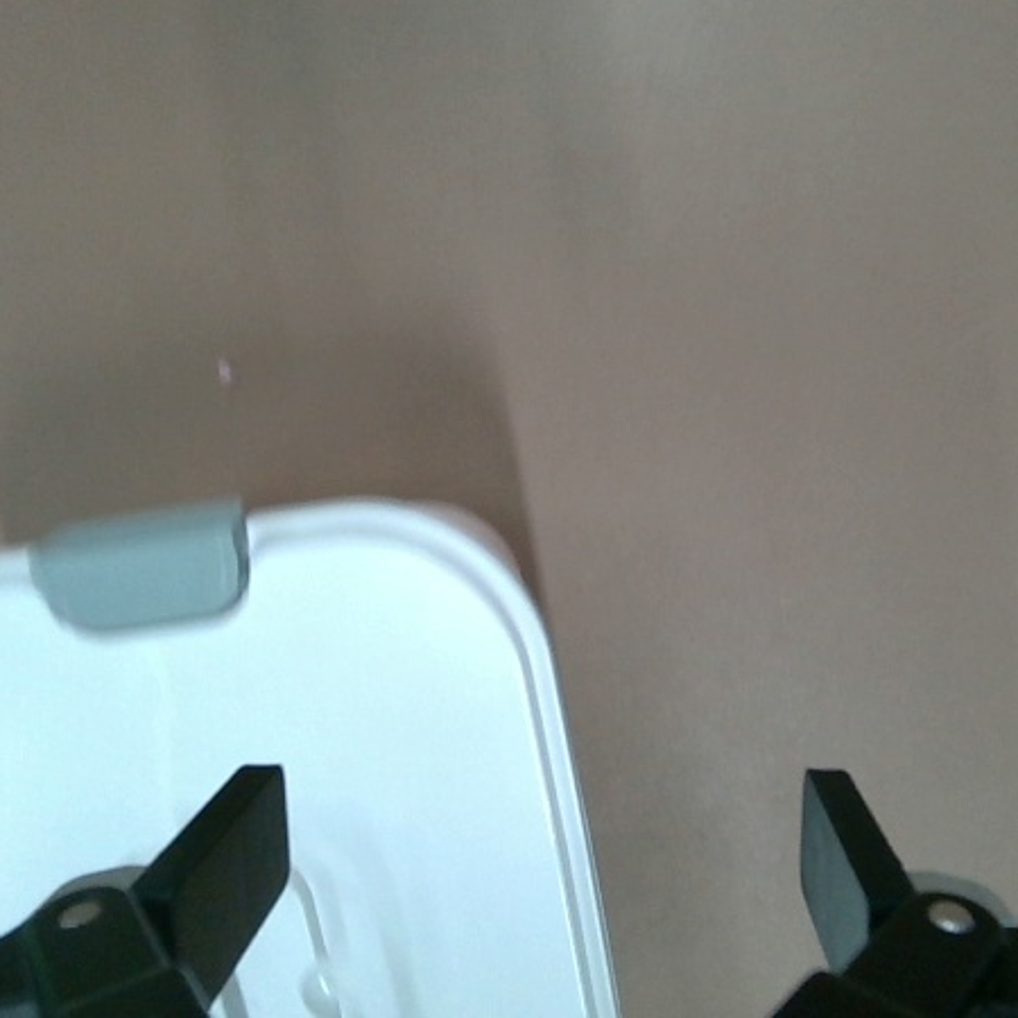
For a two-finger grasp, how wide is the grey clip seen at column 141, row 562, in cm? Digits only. 3.7
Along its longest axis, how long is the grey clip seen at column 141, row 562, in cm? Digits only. 6.5
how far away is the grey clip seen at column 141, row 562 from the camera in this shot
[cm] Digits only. 26.6
